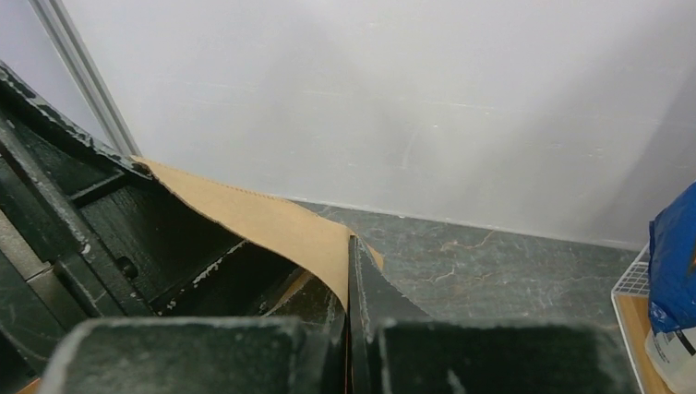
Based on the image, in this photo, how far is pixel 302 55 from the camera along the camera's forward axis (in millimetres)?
587

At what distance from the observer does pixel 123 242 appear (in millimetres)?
116

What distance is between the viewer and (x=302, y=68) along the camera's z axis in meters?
0.602

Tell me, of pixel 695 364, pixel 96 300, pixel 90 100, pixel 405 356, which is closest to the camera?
pixel 405 356

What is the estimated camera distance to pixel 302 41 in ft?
1.876

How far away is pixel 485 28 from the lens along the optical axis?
0.493 m

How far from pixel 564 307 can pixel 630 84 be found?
32.2 centimetres

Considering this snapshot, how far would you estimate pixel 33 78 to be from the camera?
63.3 centimetres

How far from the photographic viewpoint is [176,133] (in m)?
0.764

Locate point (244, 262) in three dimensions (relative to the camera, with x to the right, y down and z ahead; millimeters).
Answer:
(-36, 23, 140)

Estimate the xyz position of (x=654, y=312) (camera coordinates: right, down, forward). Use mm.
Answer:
(293, 110, 370)

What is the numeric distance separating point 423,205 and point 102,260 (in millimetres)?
648

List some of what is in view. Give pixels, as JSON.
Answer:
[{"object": "filter", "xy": [269, 222]}]

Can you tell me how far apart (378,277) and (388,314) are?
0.93 inches

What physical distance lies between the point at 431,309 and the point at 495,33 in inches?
15.44

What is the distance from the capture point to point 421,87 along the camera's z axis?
571 millimetres

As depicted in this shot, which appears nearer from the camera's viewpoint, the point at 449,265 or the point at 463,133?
the point at 463,133

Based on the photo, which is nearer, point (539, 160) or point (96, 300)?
point (96, 300)
